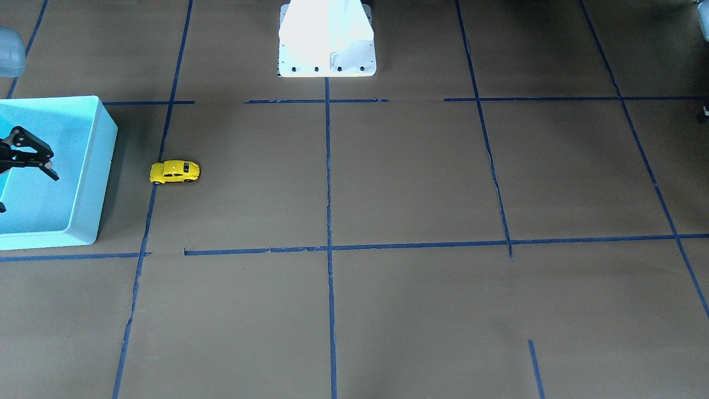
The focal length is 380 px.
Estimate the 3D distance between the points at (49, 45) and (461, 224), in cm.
116.9
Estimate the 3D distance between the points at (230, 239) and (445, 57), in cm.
75.5
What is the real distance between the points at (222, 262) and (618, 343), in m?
0.833
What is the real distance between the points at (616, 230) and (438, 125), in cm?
47.8
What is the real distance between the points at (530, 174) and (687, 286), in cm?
40.1
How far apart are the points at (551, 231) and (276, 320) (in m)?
0.640
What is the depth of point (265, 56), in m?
1.050
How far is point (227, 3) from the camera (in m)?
1.123
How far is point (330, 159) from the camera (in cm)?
92.6
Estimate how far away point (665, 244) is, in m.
0.878
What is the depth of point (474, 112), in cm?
100.7
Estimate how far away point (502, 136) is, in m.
0.975
